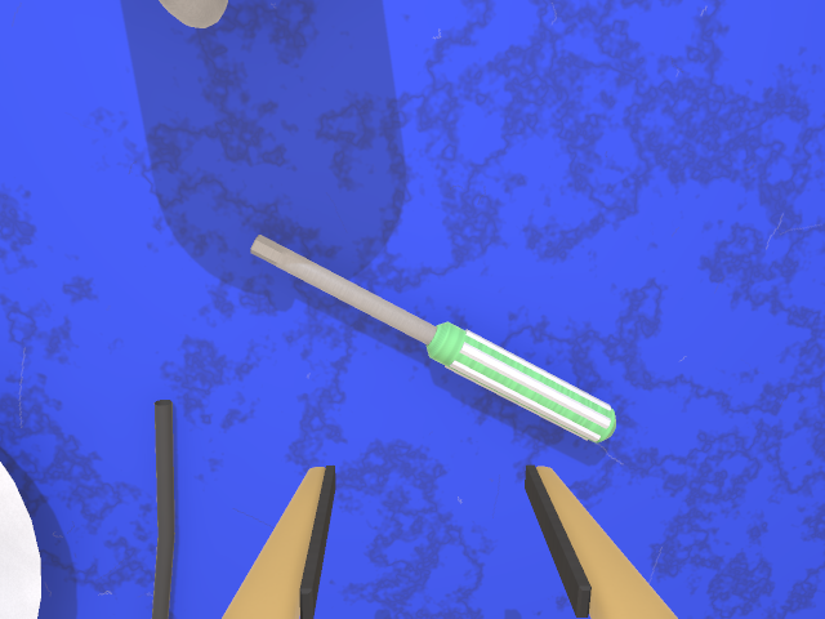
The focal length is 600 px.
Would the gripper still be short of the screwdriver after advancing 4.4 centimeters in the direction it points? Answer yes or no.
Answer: Yes
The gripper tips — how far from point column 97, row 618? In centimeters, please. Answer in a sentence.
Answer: The separation between the fingertips and point column 97, row 618 measures 18.5 centimeters.
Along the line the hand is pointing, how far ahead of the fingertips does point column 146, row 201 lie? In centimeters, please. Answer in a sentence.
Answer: Along the tool axis, point column 146, row 201 sits beyond the tool tip by 8.5 centimeters.
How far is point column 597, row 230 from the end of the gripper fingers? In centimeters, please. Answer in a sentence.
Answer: The straight-line distance between the gripper tips and point column 597, row 230 is 12.1 centimeters.
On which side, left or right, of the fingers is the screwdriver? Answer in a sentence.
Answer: Compared with the jaws, the screwdriver is off to the right.
